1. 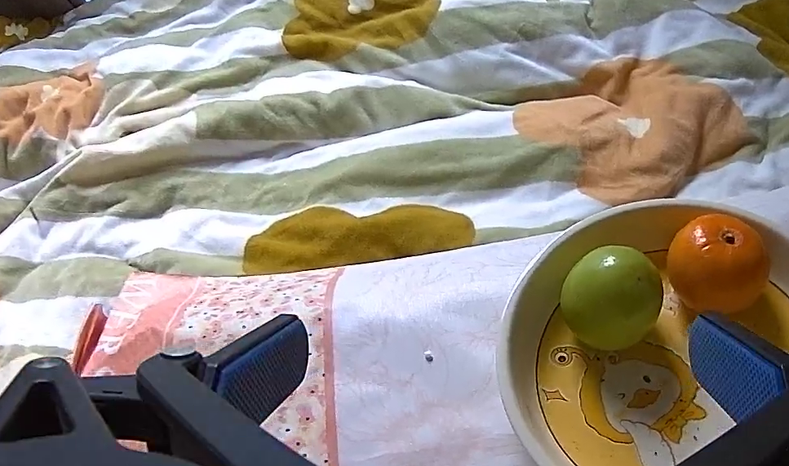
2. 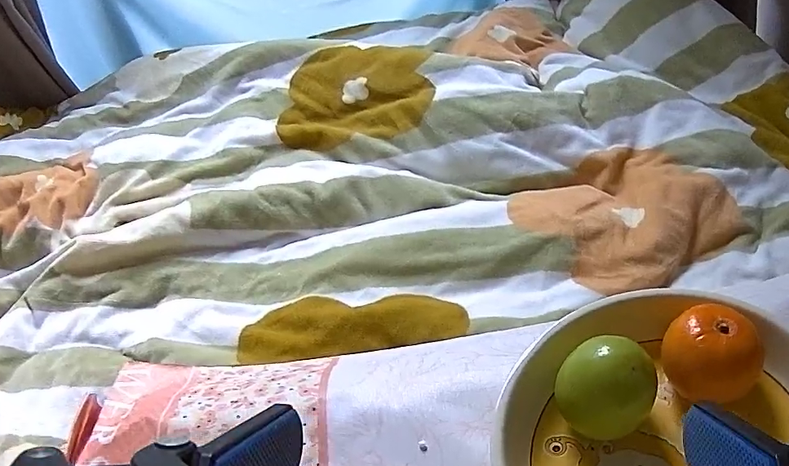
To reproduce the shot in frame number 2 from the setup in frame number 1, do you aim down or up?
Up.
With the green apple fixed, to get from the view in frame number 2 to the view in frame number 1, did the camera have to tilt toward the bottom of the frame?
Yes.
